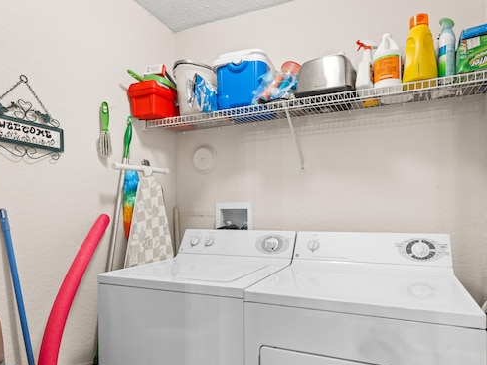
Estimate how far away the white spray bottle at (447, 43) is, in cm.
143.2
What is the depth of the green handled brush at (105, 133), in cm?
173.4
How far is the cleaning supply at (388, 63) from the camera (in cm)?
149.2
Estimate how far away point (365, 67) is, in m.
1.550
